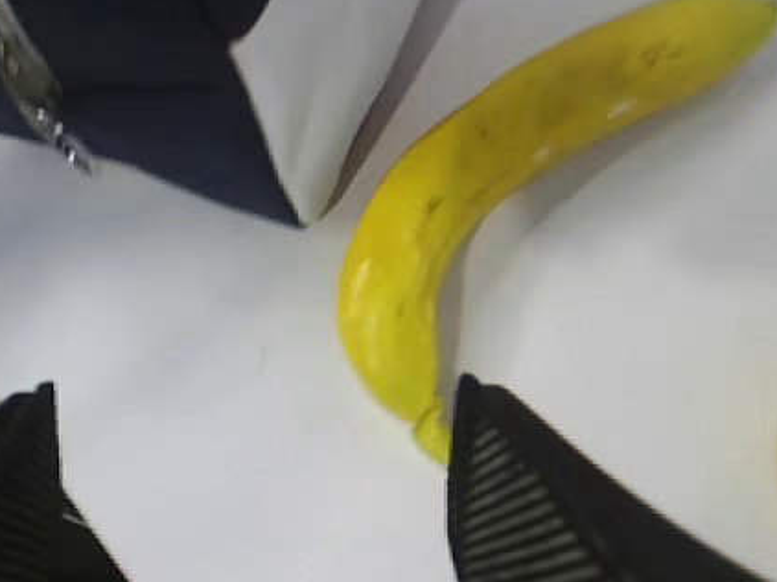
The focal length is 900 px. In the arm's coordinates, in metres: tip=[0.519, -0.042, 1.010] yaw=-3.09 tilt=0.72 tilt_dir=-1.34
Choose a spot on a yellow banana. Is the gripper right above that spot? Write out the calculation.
Yellow banana: pixel (656, 56)
Spot straight below the gripper: (331, 483)
Gap right in the picture ≈ 0.114 m
Gap up in the picture ≈ 0.136 m
Picture right, in the arm's axes = (cos(yaw), sin(yaw)) = (cos(-3.09), sin(-3.09)) = (-0.999, -0.052)
Picture up, in the arm's axes = (-sin(yaw), cos(yaw)) = (0.052, -0.999)
Move = gap right * picture right + gap up * picture up = 0.114 * (-0.999, -0.052) + 0.136 * (0.052, -0.999) = (-0.107, -0.142) m
Goal = tip + move = (0.519, -0.042) + (-0.107, -0.142) = (0.412, -0.184) m
Length of the move = sqrt((-0.107)^2 + (-0.142)^2) = 0.178 m
Lined up (within 0.02 m)? 0.178 >= 0.02, so no
